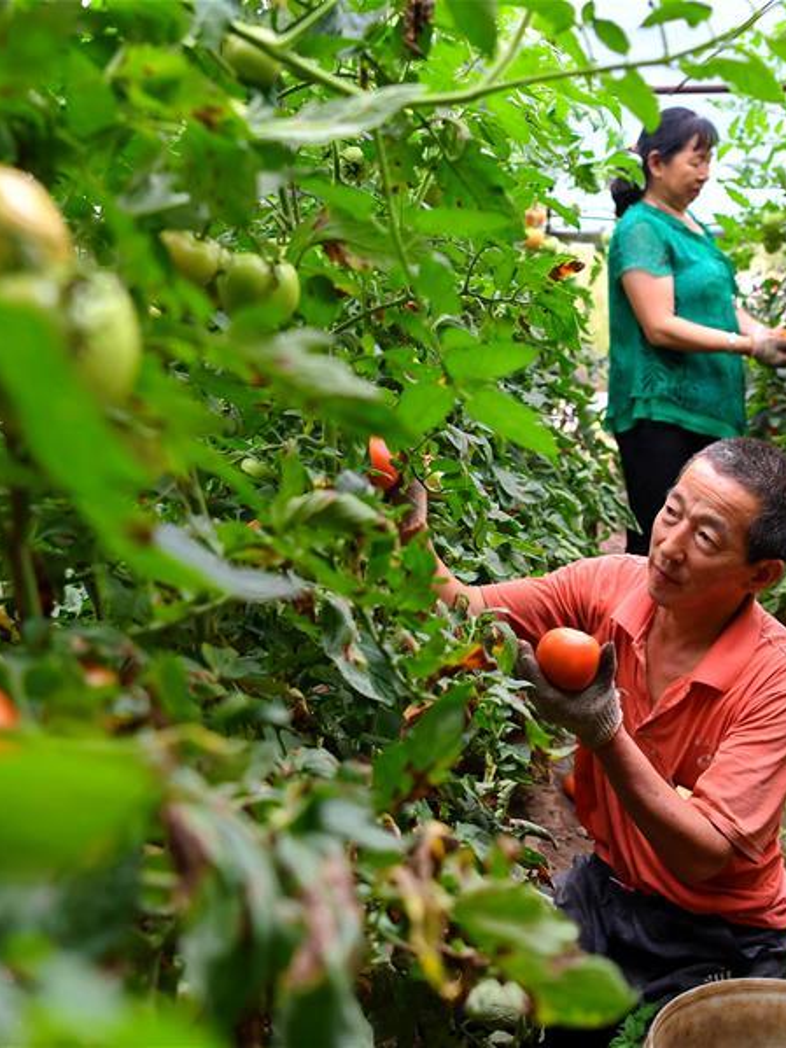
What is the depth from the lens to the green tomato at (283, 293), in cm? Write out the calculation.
Edges: (288, 263), (283, 316)
Real size parallel to the image plane ~ 3.3 cm
Size in pixels = sqrt((288 - 283)**2 + (316 - 263)**2) = 53 px
Focal length ~ 1270 px
Distance = focal length * real size / size in pixels = 1270 * 3.3 / 53 = 79.1 cm
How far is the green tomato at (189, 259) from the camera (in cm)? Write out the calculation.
Edges: (159, 235), (226, 260)
Real size parallel to the image plane ~ 3.9 cm
Size in pixels = sqrt((226 - 159)**2 + (260 - 235)**2) = 72 px
Distance = focal length * real size / size in pixels = 1270 * 3.9 / 72 = 68.8 cm
